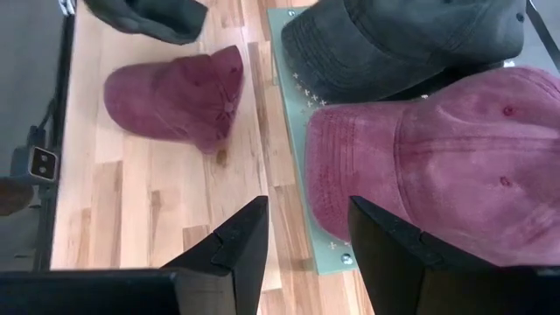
How far must I translate sideways so my jaws align with the grey hat at (370, 46)?
A) right by 7 centimetres
B) left by 7 centimetres
-> A)
How far forward along the tool axis does the grey hat at (370, 46) sit relative to the gripper's fingertips?
A) 30 centimetres
B) 18 centimetres
-> B)
